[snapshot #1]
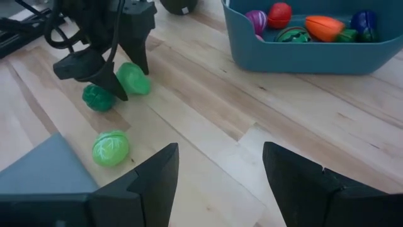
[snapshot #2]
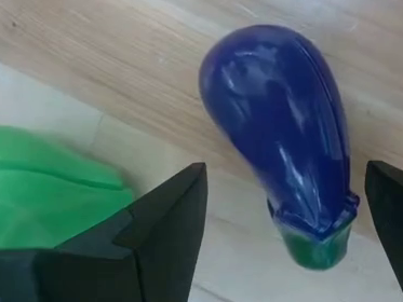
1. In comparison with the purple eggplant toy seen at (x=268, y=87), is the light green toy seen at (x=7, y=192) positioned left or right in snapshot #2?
left
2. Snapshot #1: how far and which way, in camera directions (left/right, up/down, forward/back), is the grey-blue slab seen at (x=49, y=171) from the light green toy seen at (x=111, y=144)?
left by 97 millimeters, then down by 41 millimeters, then forward by 18 millimeters
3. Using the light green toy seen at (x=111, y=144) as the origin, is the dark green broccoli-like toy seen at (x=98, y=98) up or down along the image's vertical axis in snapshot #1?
up
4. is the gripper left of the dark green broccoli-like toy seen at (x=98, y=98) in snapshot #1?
no
